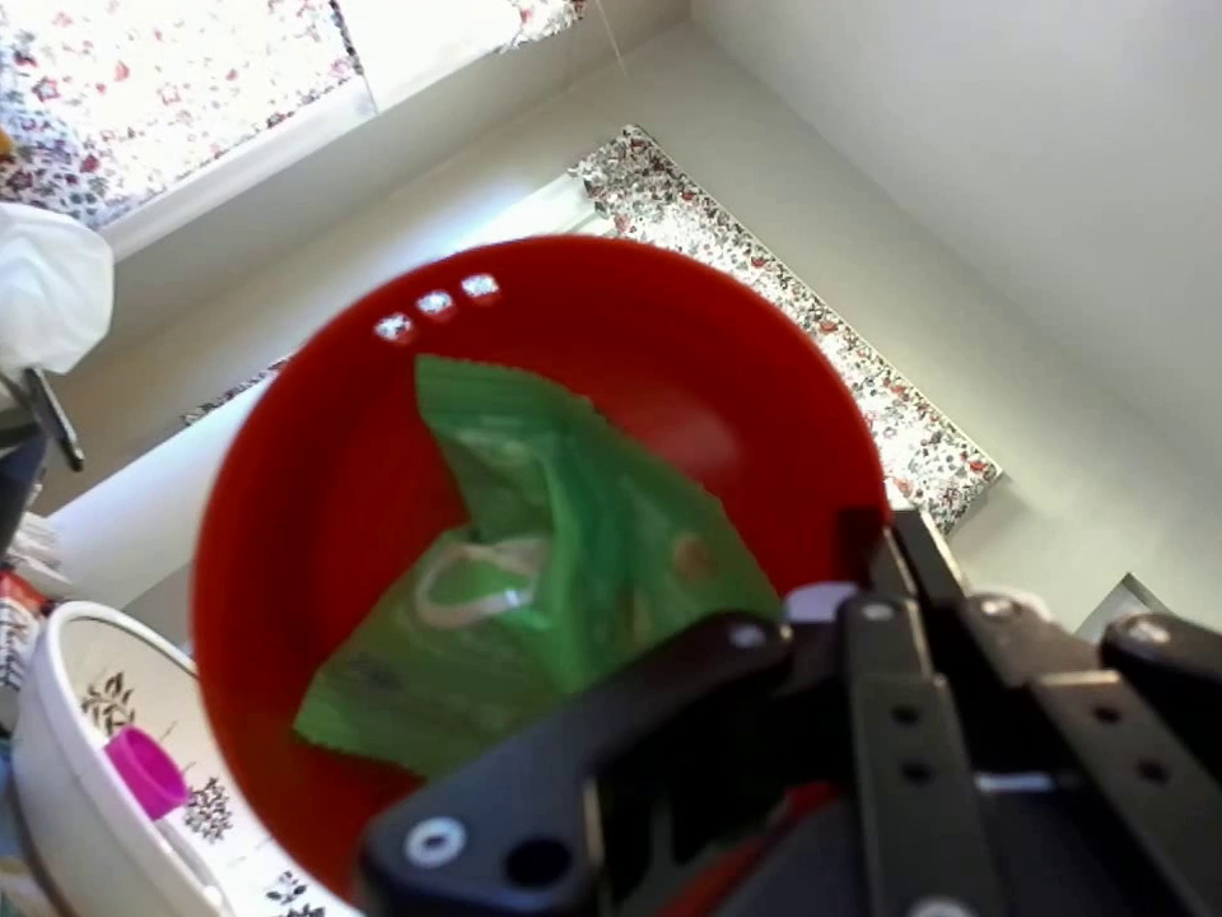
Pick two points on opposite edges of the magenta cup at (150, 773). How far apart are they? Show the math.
True size ≈ 5.8 cm
Edge pixels: (120, 729), (174, 808)
Size in pixels = √((174 − 120)² + (808 − 729)²) = 96 px
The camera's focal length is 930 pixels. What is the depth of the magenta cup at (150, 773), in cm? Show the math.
Depth = focal length × true size ÷ size in pixels = 930 × 5.8 ÷ 96 = 56.2 cm
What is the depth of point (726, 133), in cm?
254.8
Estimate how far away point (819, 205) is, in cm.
248.8
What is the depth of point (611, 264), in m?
0.179
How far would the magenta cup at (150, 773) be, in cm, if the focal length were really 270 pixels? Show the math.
Depth = focal length × true size ÷ size in pixels = 270 × 5.8 ÷ 96 = 16.3 cm
